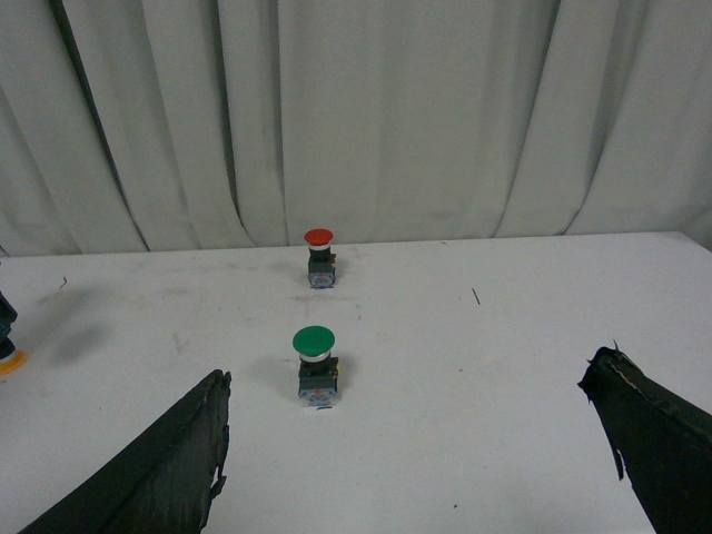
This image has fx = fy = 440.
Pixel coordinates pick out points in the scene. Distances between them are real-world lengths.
Between pixel (473,29) and pixel (535,289), the distance is 33.9 cm.
Judging by eye, pixel (436,215) is 69.2 cm from the camera.
Pixel (535,289) appears at a camera distance of 59.7 cm.
As the crow flies, pixel (639,162) to pixel (436,215) is 29.6 cm.
The estimated distance from pixel (29,184) to pixel (690,65) is 91.4 cm.
Comparing pixel (29,184) with pixel (690,65), the object at greater depth is pixel (29,184).
